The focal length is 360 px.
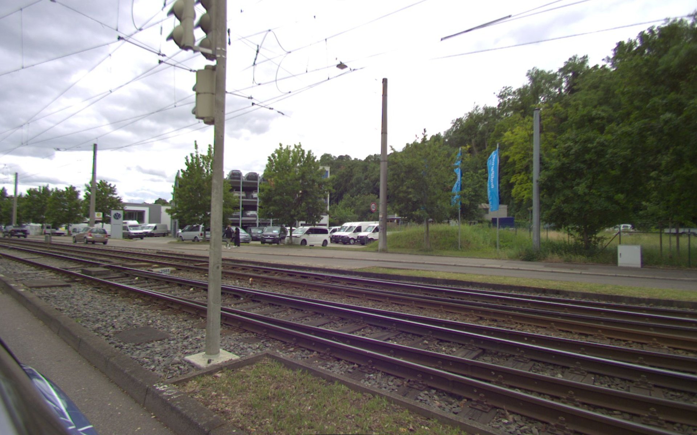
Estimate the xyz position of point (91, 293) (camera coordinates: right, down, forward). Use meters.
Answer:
(-5.80, 1.72, 8.35)

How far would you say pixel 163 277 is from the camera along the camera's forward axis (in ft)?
33.4

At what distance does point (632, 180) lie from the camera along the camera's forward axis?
52.9ft

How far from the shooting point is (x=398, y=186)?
2309cm

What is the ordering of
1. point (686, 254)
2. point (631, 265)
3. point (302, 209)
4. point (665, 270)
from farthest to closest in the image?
1. point (302, 209)
2. point (686, 254)
3. point (631, 265)
4. point (665, 270)

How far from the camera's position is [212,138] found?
3816 millimetres

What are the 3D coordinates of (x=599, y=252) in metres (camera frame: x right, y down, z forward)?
(12.52, 1.73, 17.72)

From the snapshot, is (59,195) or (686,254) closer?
(686,254)

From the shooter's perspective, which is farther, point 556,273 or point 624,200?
point 624,200

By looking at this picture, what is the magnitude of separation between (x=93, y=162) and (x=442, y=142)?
135ft

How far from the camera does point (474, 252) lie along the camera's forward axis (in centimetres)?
2412

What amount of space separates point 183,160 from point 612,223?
34784 mm

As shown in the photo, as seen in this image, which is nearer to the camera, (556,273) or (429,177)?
(556,273)

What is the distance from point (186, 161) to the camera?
36.1 metres

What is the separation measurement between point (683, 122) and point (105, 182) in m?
58.8

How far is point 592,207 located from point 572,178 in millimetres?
1935

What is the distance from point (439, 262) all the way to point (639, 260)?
8.33 m

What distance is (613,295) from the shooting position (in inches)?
301

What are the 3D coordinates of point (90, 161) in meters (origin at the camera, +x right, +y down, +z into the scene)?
(-29.68, -6.30, 42.54)

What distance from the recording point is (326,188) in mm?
30079

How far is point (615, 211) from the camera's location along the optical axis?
17377 millimetres

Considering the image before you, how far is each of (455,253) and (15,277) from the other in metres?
20.6

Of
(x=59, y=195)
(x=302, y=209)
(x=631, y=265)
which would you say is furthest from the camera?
(x=59, y=195)
